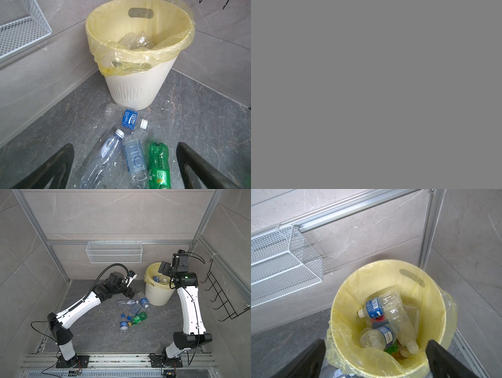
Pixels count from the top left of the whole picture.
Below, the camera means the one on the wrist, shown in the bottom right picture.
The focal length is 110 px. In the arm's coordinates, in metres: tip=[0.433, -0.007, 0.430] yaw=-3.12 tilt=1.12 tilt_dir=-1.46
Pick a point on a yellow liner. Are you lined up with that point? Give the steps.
Yellow liner: pixel (345, 352)
Where the gripper would land if lowered straight down: (387, 356)
Error right in the picture ≈ -0.082 m
Error up in the picture ≈ 0.009 m
Picture right, in the arm's axes = (cos(yaw), sin(yaw)) = (cos(-3.12), sin(-3.12)) = (-1.000, -0.022)
Picture up, in the arm's axes = (-sin(yaw), cos(yaw)) = (0.022, -1.000)
Move = error right × picture right + error up × picture up = -0.082 × (-1.000, -0.022) + 0.009 × (0.022, -1.000) = (0.082, -0.007) m
Goal = tip + move = (0.433, -0.007) + (0.082, -0.007) = (0.515, -0.014) m
Length of the move = √(0.082² + (-0.007)²) = 0.082 m
Lined up (within 0.02 m)? 0.082 ≥ 0.02, so no
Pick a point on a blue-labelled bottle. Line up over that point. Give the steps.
Blue-labelled bottle: pixel (374, 308)
Where the gripper would land if lowered straight down: (387, 356)
Error right in the picture ≈ -0.039 m
Error up in the picture ≈ 0.133 m
Picture right, in the arm's axes = (cos(yaw), sin(yaw)) = (cos(-3.12), sin(-3.12)) = (-1.000, -0.022)
Picture up, in the arm's axes = (-sin(yaw), cos(yaw)) = (0.022, -1.000)
Move = error right × picture right + error up × picture up = -0.039 × (-1.000, -0.022) + 0.133 × (0.022, -1.000) = (0.042, -0.132) m
Goal = tip + move = (0.433, -0.007) + (0.042, -0.132) = (0.475, -0.139) m
Length of the move = √(0.042² + (-0.132)²) = 0.139 m
Lined up before moving (within 0.02 m)? 0.139 ≥ 0.02, so no
